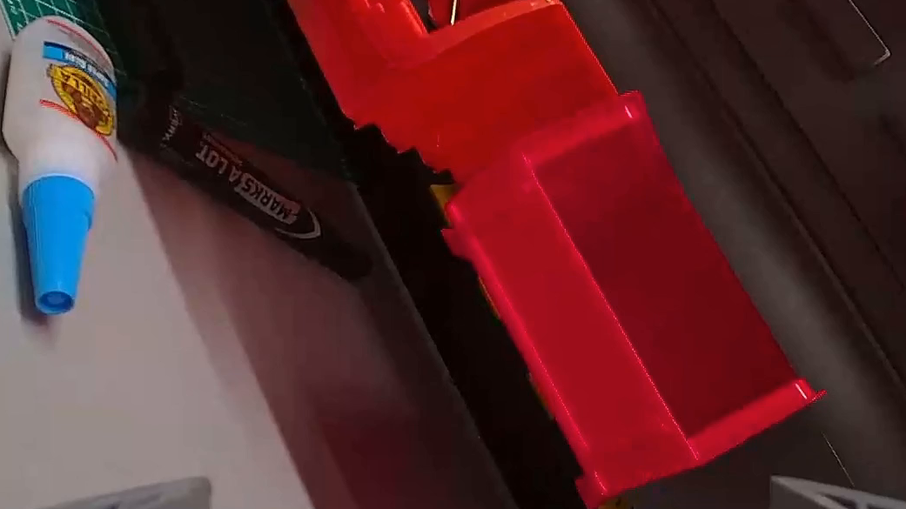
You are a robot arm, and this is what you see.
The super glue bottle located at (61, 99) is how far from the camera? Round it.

0.23 metres

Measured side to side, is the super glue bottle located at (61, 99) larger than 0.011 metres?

yep

